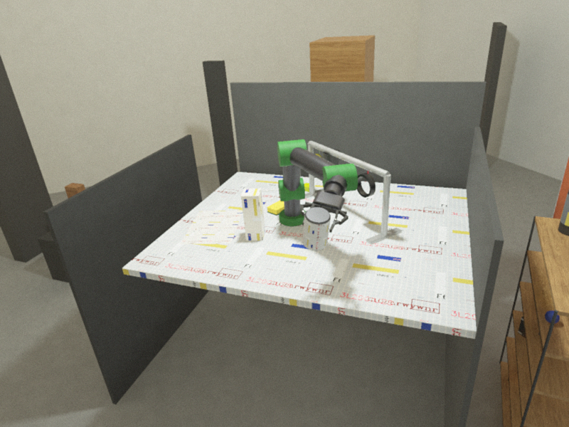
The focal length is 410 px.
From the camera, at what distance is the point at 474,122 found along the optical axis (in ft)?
6.181

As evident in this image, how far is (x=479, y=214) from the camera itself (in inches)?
53.18

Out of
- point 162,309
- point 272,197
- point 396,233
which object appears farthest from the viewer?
point 162,309

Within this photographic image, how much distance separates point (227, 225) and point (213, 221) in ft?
0.263

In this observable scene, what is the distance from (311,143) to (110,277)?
3.618 feet

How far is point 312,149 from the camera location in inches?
75.29

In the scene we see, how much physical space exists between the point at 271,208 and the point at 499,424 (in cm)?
137.1

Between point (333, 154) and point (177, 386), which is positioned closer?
point (333, 154)

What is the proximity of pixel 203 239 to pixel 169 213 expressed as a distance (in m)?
0.643

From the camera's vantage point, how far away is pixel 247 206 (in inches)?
62.89

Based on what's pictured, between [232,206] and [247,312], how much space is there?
2.863 feet

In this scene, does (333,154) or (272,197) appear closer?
(333,154)

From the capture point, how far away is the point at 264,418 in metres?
1.887

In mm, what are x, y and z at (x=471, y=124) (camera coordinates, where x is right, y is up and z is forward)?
(860, 406, 1891)

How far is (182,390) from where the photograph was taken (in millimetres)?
2057

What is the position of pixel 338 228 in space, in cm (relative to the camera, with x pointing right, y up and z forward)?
(22.6, -6.3, 171.0)

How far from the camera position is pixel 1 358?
2.331 metres

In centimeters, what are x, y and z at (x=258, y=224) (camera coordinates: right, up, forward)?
(-10.3, -4.4, 163.1)

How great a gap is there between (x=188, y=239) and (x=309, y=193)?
63.6 cm

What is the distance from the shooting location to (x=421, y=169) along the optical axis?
2062 millimetres

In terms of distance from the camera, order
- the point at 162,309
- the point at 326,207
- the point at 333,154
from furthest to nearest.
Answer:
the point at 162,309 → the point at 333,154 → the point at 326,207

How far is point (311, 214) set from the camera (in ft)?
3.807

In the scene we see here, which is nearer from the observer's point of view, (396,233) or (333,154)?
(396,233)
